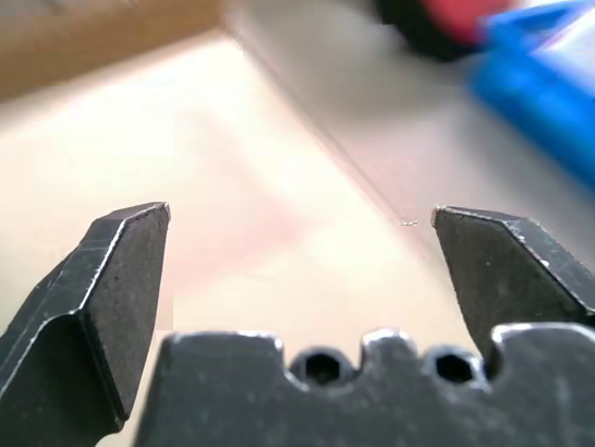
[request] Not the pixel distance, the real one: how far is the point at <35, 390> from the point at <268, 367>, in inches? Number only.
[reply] 1
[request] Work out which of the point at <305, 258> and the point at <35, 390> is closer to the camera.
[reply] point at <35, 390>
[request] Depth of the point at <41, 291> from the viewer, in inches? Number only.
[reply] 2
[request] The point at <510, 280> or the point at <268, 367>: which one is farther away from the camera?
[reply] point at <510, 280>
